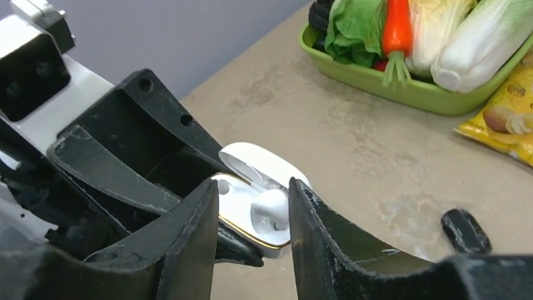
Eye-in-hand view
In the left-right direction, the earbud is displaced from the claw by 0.8 cm right.
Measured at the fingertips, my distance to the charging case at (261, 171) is 2.7 cm.
